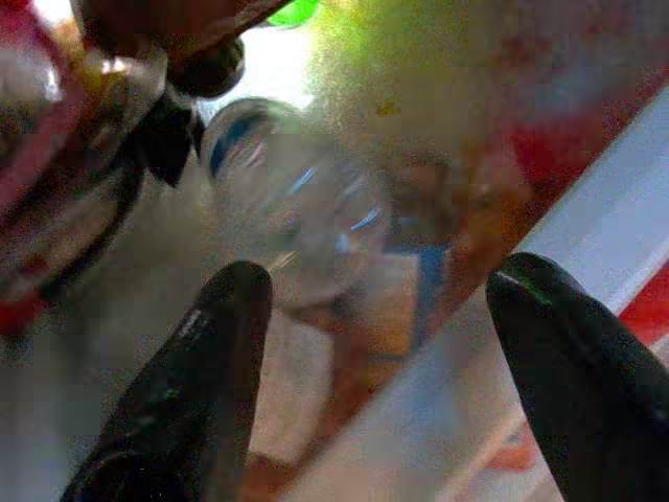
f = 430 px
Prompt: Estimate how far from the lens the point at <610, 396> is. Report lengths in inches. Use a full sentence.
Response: The point at <610, 396> lies at roughly 2.4 inches from the camera.

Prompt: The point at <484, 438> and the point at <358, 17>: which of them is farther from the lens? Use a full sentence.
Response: Between the point at <484, 438> and the point at <358, 17>, the one lying at greater depth is the point at <358, 17>.

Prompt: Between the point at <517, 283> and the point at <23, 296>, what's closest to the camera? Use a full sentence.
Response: In this photo, of the point at <517, 283> and the point at <23, 296>, the one closer to the camera is the point at <517, 283>.

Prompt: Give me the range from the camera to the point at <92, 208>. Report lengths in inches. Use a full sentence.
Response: The camera sees the point at <92, 208> at a depth of 9.8 inches.

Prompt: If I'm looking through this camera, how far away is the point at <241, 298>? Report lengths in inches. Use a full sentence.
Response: In camera coordinates, the point at <241, 298> has a depth of 3.2 inches.

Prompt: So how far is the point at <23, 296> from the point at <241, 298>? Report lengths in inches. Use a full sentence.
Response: Between the point at <23, 296> and the point at <241, 298>, the distance is 9.2 inches.

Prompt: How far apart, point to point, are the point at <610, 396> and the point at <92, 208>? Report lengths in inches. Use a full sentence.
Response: The distance separating the point at <610, 396> and the point at <92, 208> is roughly 10.5 inches.

